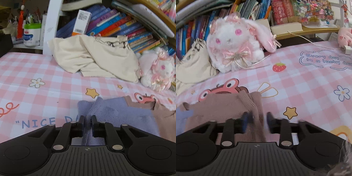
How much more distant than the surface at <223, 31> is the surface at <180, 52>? 0.133 m behind.
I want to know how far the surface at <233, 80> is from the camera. About 0.276 m from the camera.
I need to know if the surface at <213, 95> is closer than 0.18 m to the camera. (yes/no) No
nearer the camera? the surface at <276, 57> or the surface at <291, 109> The surface at <291, 109>.
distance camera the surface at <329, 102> Estimated at 0.163 m.
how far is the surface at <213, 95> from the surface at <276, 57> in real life roughly 0.213 m
